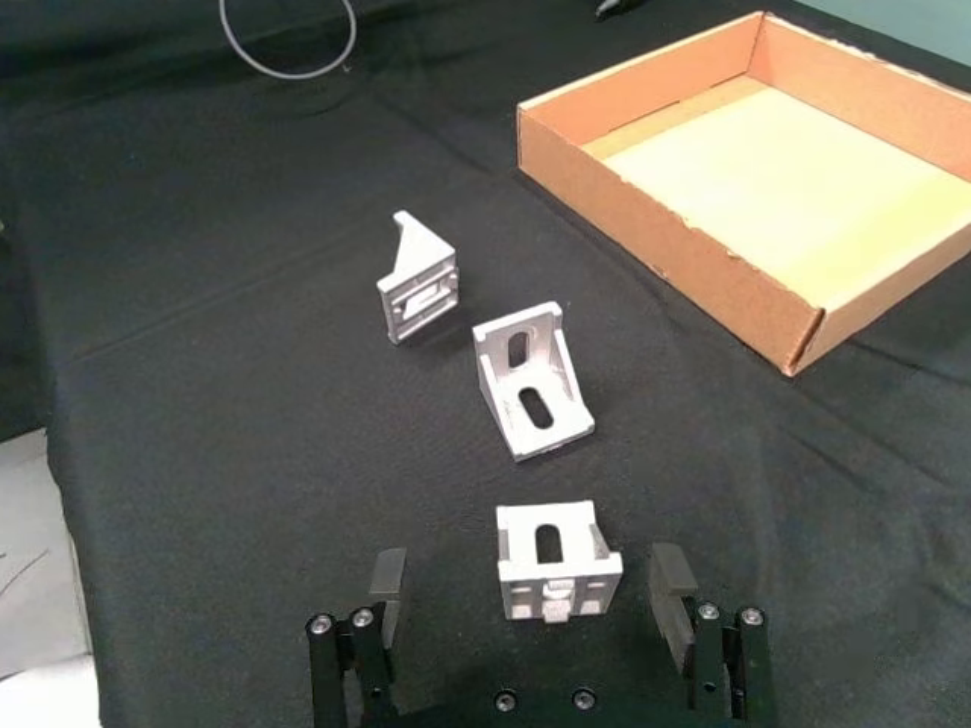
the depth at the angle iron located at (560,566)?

16.9 centimeters

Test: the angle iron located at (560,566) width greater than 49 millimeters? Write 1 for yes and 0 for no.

0

